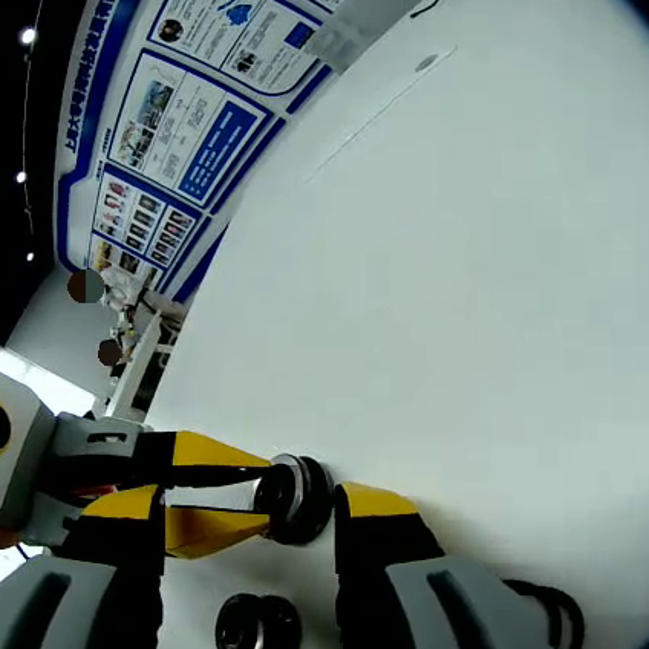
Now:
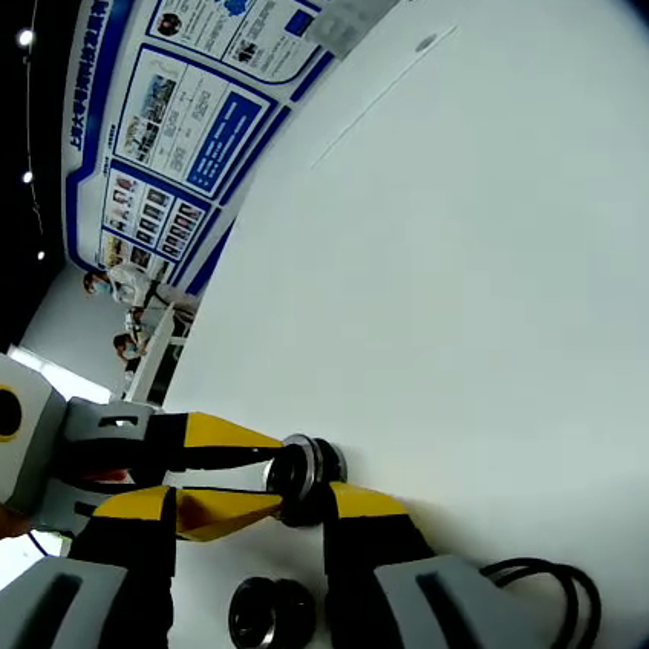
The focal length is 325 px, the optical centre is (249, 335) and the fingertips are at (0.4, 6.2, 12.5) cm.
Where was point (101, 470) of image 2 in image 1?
[89, 485]
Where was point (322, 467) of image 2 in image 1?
[310, 486]
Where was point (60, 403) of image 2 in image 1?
[48, 418]
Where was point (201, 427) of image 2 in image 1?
[189, 446]
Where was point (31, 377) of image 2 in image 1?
[20, 392]
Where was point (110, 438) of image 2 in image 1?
[99, 454]
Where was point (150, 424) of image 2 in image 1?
[139, 441]
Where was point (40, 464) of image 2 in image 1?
[28, 478]
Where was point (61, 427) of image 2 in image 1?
[50, 442]
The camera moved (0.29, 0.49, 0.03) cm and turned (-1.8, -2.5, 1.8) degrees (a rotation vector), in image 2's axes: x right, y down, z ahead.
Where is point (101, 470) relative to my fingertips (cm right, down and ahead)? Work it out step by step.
Same point in image 1: (89, 485)
Lens distortion: too large to triangulate
Depth ~ 16.2 cm
Right of the camera ~ -8.5 cm
Down from the camera ~ 7.8 cm
Offset = (right, down, depth) - fingertips = (-8.5, 7.8, 16.2) - (0.4, 6.2, 12.5) = (-8.9, 1.6, 3.7) cm
Is that point where the fingertips would close? no
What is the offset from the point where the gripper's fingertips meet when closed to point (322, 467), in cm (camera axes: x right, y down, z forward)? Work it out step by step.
Same point in image 1: (310, 486)
Lens distortion: too large to triangulate
Depth ~ 12.6 cm
Right of the camera ~ 3.0 cm
Down from the camera ~ 5.5 cm
Offset = (right, down, depth) - fingertips = (3.0, 5.5, 12.6) - (0.4, 6.2, 12.5) = (2.6, -0.7, 0.1) cm
Is that point where the fingertips would close? maybe
